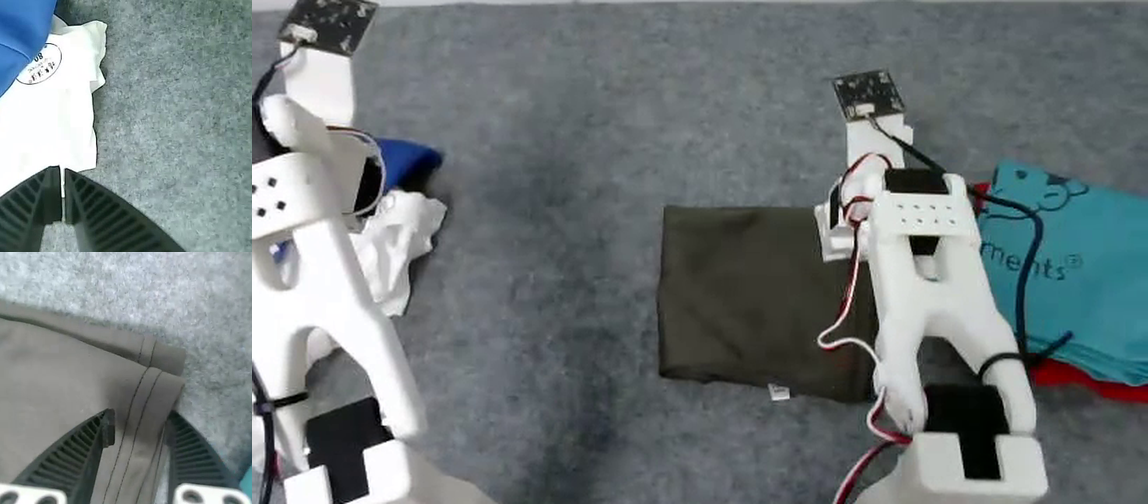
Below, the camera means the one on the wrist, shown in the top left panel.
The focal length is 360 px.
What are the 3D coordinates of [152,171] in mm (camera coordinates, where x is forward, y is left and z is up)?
(257, -18, -31)

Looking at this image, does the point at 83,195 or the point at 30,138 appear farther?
the point at 30,138

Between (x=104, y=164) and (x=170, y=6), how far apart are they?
0.371 feet

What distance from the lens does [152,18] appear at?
23.5 cm

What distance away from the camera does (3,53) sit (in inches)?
8.12

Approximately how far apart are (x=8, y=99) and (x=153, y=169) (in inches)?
4.29

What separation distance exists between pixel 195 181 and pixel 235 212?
35 millimetres

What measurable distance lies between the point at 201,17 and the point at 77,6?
0.260 feet

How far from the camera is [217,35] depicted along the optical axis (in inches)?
9.40

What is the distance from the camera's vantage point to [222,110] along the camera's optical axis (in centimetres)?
24.9

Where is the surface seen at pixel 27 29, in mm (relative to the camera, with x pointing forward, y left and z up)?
(209, 58, 57)

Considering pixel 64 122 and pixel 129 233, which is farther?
pixel 64 122

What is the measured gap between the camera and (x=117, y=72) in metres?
0.241

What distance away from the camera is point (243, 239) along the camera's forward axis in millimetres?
272

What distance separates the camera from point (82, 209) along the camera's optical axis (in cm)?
11.1

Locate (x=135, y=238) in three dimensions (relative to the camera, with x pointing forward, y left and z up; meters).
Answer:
(0.099, -0.002, -0.029)

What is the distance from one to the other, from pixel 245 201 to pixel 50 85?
0.155 metres

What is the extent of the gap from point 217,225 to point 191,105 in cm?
8.7

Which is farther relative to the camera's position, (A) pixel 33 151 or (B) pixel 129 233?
(A) pixel 33 151

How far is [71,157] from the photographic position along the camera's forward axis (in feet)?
0.741

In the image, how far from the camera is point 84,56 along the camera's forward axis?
0.215m
